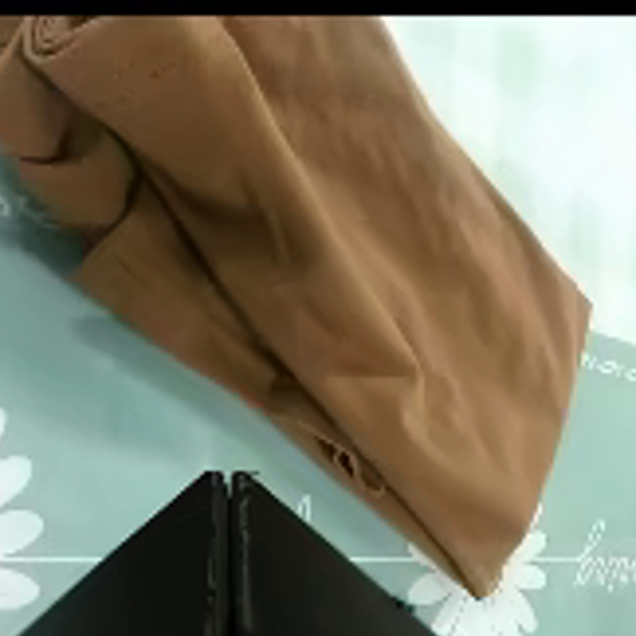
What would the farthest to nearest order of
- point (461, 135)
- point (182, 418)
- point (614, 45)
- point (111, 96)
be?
1. point (614, 45)
2. point (461, 135)
3. point (182, 418)
4. point (111, 96)

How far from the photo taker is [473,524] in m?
0.401

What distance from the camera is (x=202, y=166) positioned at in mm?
302

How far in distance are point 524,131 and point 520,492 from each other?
21.7 cm

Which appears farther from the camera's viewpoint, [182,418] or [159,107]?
[182,418]

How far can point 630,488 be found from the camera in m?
0.597

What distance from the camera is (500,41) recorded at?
52.7cm

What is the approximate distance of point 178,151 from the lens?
297mm

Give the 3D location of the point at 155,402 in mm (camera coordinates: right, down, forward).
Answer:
(-59, 31, 341)

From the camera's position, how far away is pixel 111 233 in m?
0.318

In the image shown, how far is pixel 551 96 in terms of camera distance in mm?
561

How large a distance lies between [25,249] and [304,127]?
0.122 m

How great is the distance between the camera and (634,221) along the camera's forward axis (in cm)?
62.6

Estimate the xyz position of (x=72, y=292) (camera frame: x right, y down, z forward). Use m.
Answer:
(-0.084, -0.009, 0.320)

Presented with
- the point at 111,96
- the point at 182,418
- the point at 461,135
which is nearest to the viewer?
the point at 111,96

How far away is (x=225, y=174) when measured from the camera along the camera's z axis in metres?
0.304

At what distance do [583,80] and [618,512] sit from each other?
0.262m

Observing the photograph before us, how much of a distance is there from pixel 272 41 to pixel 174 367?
0.420ft

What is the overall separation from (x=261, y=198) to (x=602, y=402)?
1.118 ft

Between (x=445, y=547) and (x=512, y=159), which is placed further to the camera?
(x=512, y=159)

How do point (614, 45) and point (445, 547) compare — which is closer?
point (445, 547)

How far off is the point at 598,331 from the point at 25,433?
0.387 metres

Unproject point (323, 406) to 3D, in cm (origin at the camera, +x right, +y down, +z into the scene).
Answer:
(0.2, 3.3, 35.6)
